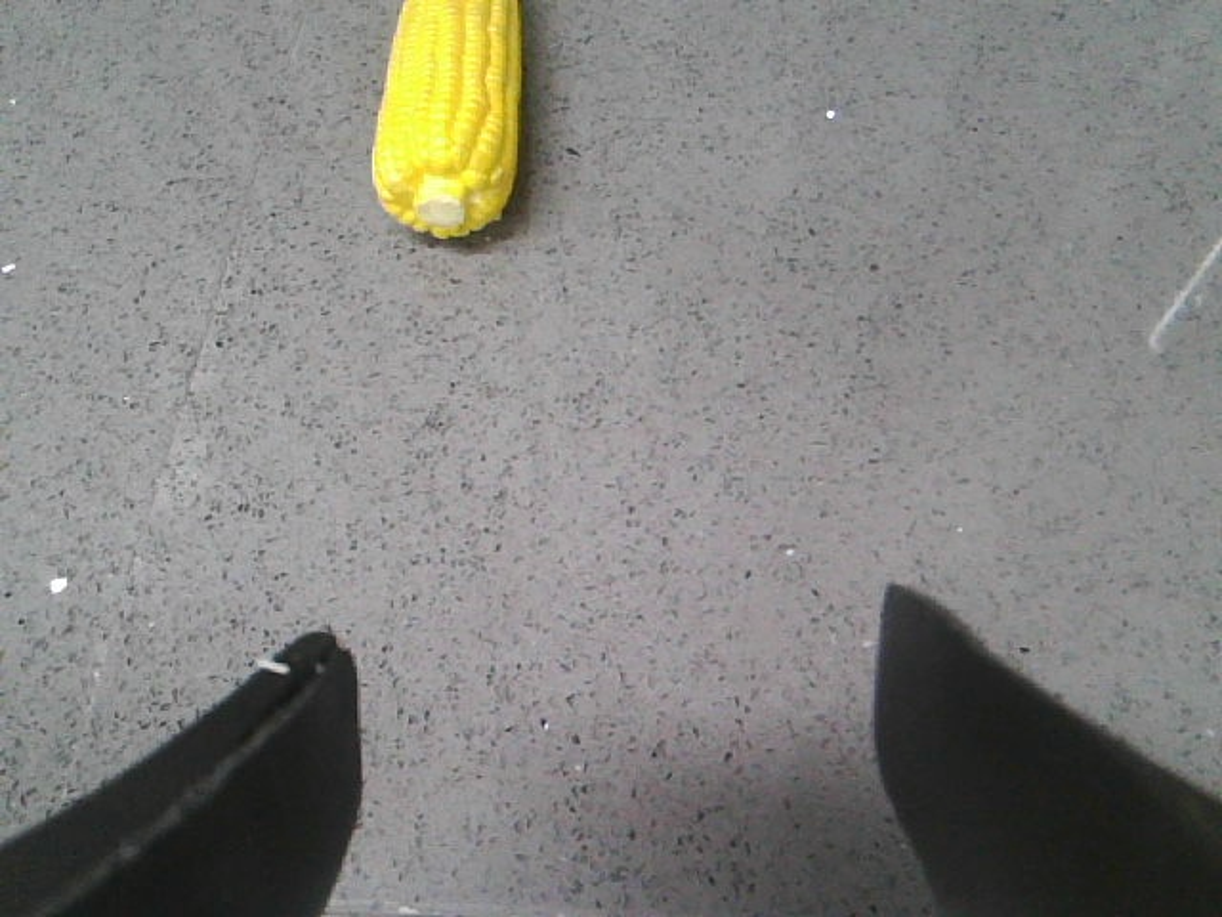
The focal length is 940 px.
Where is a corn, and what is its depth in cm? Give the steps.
Location: (451, 100)
Edges: (380, 114), (518, 121)
Size in the image = sqrt((518 - 380)^2 + (121 - 114)^2) = 138 px
Real size ≈ 4.8 cm
Distance = focal length * real size / size in the image = 940 * 4.8 / 138 = 32.7 cm
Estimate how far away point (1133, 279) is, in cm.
34.1
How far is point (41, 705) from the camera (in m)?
0.26
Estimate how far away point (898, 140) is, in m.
0.38
